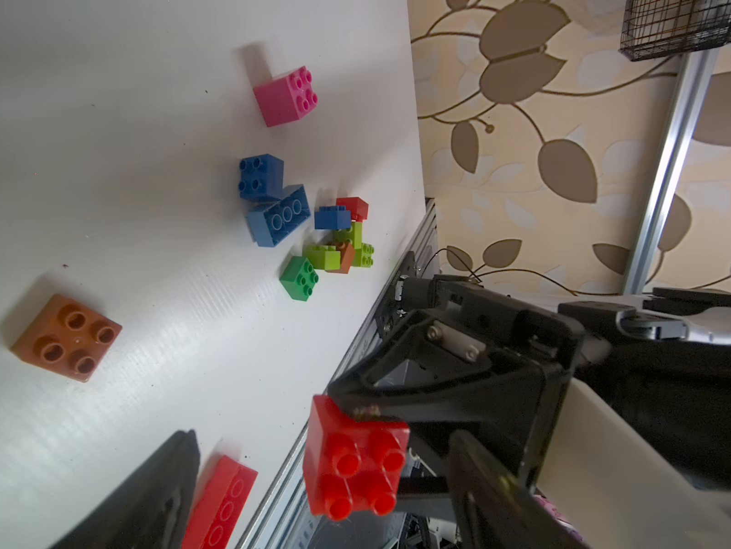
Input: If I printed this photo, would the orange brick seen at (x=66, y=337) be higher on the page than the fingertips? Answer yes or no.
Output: Yes.
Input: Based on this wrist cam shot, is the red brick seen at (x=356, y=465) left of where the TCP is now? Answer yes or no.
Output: No.
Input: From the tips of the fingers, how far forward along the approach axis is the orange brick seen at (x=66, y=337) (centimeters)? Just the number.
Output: 6.2
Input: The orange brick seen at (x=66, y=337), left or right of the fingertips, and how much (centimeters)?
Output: left by 13.0
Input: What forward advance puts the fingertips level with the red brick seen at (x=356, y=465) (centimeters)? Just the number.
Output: 0.7
